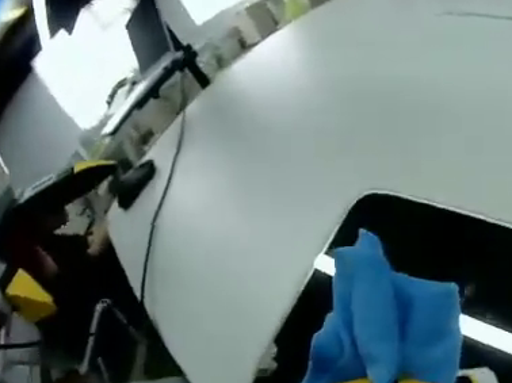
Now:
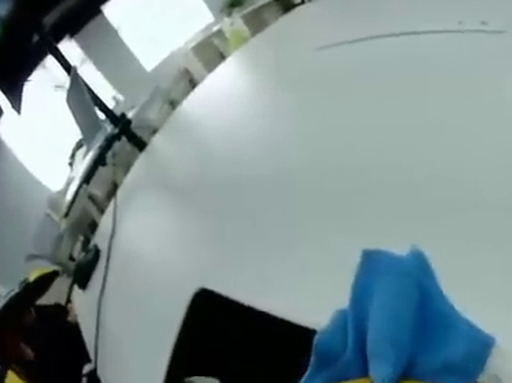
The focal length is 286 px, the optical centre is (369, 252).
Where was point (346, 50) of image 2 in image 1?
[476, 21]
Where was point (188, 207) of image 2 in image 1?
[320, 118]
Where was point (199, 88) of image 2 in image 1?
[285, 30]
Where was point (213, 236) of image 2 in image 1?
[375, 145]
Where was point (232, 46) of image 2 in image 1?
[289, 11]
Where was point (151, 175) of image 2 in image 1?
[238, 95]
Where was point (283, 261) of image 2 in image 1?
[490, 177]
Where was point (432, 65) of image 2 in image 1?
out of view
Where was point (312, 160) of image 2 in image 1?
[489, 100]
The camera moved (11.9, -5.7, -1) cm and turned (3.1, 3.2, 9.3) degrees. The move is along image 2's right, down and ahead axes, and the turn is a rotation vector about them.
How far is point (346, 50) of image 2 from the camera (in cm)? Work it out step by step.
Match in image 1: (476, 21)
Lens distortion: too large to triangulate
Depth ≈ 33.9 cm
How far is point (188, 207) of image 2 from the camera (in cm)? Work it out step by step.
Match in image 1: (320, 118)
Lens distortion: too large to triangulate
Depth ≈ 27.1 cm
